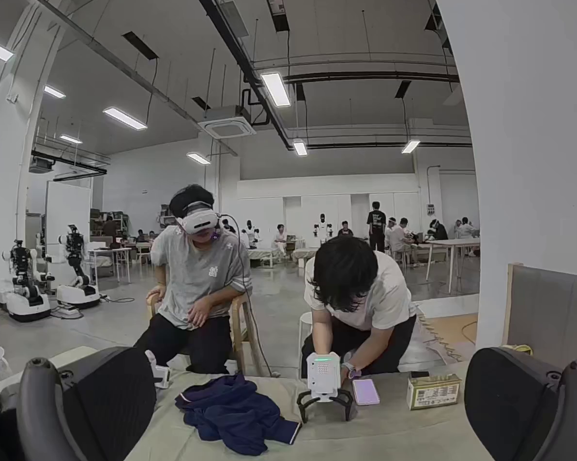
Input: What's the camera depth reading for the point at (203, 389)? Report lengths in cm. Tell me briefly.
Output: The point at (203, 389) is at a depth of 76 cm.
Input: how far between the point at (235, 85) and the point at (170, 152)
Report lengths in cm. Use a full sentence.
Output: The point at (170, 152) lies at a distance from the point at (235, 85) of about 372 cm.
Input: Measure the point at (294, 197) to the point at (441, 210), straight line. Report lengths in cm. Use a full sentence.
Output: The distance separating the point at (294, 197) and the point at (441, 210) is roughly 489 cm.
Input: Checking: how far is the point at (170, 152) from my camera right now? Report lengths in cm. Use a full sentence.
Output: Relative to the camera, the point at (170, 152) sits at a depth of 921 cm.
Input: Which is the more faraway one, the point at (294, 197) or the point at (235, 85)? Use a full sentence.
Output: Seen from the camera, of the point at (294, 197) and the point at (235, 85) the further one is the point at (294, 197).
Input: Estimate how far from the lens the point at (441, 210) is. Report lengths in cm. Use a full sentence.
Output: Along the camera's viewing axis, the point at (441, 210) is 803 cm out.
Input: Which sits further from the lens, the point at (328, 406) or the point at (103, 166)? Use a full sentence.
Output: Comparing the point at (103, 166) with the point at (328, 406), the object at greater depth is the point at (103, 166).
